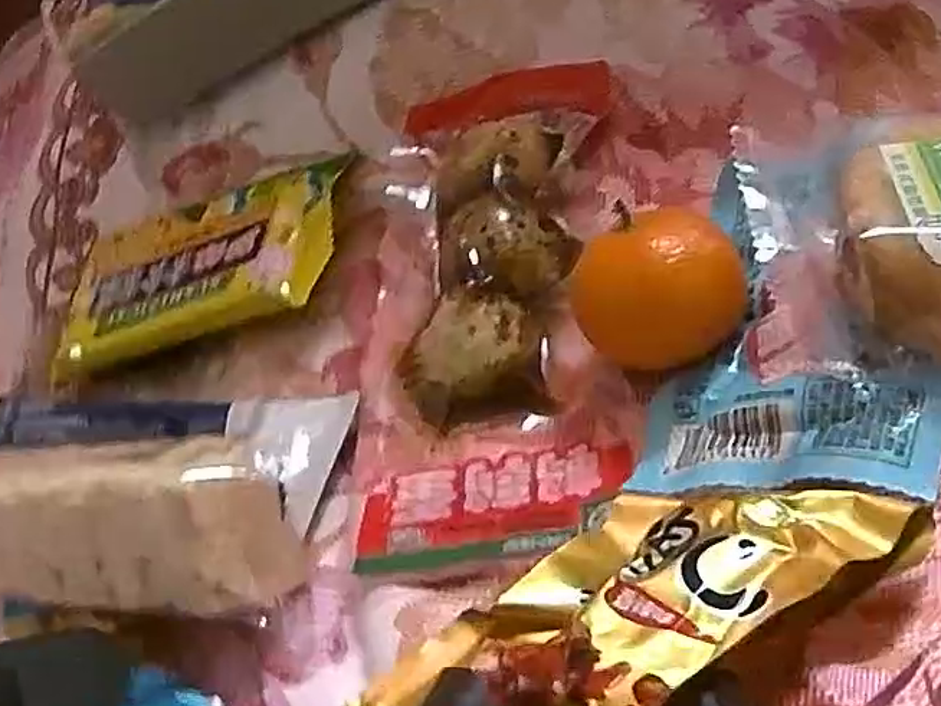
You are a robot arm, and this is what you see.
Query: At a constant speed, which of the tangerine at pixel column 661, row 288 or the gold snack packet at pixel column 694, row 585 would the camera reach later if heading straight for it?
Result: the tangerine
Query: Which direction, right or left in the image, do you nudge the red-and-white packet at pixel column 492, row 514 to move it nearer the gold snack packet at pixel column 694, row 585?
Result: right
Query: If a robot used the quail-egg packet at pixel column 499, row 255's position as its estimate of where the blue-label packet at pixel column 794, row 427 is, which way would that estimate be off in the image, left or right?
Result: left
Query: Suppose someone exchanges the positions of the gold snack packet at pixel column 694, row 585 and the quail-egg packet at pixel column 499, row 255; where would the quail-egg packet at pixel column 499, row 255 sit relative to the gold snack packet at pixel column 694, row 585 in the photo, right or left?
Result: right
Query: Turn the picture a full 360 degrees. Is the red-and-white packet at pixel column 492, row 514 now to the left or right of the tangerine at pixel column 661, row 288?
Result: left
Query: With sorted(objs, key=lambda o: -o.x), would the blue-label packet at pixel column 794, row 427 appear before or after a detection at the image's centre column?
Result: before
